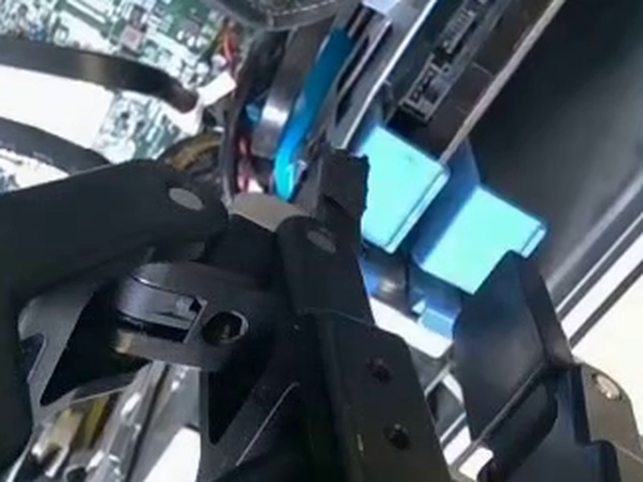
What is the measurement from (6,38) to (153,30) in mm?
128

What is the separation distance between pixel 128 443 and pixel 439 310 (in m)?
0.13

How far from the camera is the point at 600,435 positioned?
10.3cm

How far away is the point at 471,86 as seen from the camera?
0.18m

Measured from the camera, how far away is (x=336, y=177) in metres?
0.14

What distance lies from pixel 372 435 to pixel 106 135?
0.27 m

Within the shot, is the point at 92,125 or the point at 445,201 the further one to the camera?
the point at 92,125

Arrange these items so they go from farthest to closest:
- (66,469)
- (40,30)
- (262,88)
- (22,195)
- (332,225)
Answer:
(66,469), (40,30), (262,88), (332,225), (22,195)

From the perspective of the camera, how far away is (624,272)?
0.18 meters

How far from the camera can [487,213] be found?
18.9 cm

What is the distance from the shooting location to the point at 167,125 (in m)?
0.33

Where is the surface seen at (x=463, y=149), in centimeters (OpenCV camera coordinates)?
(3.7, -2.3, 20.0)

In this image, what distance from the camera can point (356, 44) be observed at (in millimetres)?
221

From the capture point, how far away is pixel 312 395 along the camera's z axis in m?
0.09

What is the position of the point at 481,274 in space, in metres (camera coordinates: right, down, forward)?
(0.041, 0.009, 0.196)

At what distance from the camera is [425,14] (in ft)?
0.58

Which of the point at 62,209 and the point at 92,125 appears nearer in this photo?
the point at 62,209

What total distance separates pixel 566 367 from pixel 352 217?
42 mm

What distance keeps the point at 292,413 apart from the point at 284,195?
0.484 ft

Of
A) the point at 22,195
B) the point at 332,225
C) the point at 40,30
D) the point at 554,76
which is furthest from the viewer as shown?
the point at 40,30

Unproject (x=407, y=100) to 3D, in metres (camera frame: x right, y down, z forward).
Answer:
(0.020, -0.032, 0.180)

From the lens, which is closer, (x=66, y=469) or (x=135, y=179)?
(x=135, y=179)
